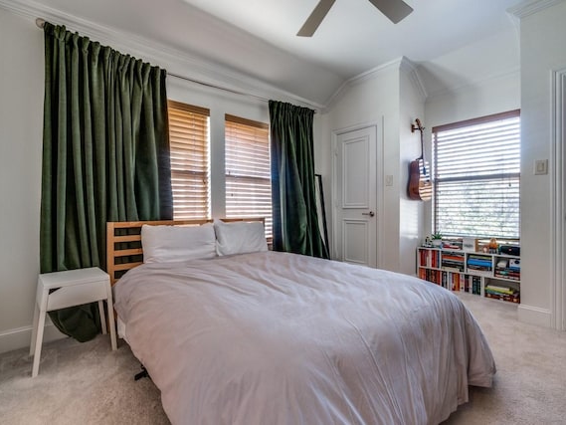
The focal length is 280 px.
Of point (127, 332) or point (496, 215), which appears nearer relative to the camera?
point (127, 332)

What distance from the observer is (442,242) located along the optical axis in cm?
348

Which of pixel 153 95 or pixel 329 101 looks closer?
pixel 153 95

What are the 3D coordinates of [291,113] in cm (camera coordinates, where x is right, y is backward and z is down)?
(12, -361, -128)

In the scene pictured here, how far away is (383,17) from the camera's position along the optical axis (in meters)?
2.53

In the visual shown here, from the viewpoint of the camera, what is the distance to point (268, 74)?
3264 millimetres

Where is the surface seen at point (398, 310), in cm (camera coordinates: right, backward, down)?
(48, -117, 41)

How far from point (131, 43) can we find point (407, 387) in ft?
10.2

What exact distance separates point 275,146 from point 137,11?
1.80 meters

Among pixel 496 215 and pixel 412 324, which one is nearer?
pixel 412 324

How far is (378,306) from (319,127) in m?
3.37

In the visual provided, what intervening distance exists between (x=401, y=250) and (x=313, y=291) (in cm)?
230

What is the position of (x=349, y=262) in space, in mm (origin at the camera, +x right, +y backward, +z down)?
(930, -3879, 695)

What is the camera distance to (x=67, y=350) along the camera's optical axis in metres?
1.92

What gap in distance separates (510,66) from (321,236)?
2.86 metres

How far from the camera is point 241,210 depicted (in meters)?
3.27

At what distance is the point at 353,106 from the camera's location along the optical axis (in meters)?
3.77

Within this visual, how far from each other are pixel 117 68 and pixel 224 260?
1.82 meters

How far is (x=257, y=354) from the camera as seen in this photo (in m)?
0.83

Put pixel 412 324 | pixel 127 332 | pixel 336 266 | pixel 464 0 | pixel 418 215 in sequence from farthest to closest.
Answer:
pixel 418 215, pixel 464 0, pixel 336 266, pixel 127 332, pixel 412 324

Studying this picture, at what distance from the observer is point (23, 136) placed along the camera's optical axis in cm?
200

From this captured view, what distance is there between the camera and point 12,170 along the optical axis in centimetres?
197

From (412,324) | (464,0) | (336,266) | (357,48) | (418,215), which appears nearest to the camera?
(412,324)
